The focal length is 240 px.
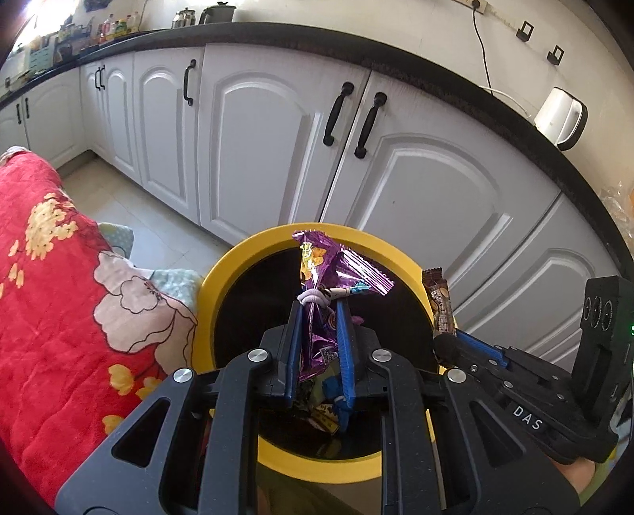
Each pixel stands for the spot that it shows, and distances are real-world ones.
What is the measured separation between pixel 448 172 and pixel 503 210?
12.8 cm

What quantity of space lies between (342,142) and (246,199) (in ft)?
1.011

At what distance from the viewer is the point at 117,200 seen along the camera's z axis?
33.69 inches

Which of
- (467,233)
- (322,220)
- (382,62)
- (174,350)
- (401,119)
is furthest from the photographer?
(322,220)

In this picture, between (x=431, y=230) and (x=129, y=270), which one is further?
(x=431, y=230)

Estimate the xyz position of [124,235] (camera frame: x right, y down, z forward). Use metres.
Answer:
(-0.207, -0.019, 0.203)

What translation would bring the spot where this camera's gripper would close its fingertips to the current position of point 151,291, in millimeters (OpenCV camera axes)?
(-116, -7, 11)

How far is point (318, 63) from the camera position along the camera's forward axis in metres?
0.329

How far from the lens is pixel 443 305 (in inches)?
6.44

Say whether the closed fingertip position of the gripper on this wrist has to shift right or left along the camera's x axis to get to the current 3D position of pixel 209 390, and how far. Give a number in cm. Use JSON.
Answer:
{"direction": "left", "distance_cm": 3.6}

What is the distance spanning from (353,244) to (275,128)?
31.4cm

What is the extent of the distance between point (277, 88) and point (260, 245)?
0.336 m

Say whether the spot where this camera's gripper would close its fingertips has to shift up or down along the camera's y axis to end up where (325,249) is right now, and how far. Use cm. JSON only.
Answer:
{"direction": "up", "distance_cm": 3.6}

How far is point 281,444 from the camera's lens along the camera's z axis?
14.6cm

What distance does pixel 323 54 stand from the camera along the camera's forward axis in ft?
1.025

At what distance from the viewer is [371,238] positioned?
0.301 metres

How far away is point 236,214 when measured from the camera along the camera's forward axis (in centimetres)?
66.3

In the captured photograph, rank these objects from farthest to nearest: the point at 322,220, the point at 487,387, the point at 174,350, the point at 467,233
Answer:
1. the point at 322,220
2. the point at 467,233
3. the point at 174,350
4. the point at 487,387

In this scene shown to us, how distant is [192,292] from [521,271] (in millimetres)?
565

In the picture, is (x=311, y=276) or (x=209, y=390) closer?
(x=209, y=390)

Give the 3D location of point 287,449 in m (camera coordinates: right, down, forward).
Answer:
(-0.022, 0.152, 0.142)

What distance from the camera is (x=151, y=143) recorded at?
644 millimetres

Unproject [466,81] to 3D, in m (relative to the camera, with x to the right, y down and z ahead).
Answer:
(0.214, -0.243, 0.234)

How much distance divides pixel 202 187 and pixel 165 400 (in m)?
0.716

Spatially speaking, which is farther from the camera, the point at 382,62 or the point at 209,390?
the point at 382,62

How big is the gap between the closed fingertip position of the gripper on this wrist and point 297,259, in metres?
0.169

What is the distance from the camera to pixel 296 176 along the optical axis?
50.1 centimetres
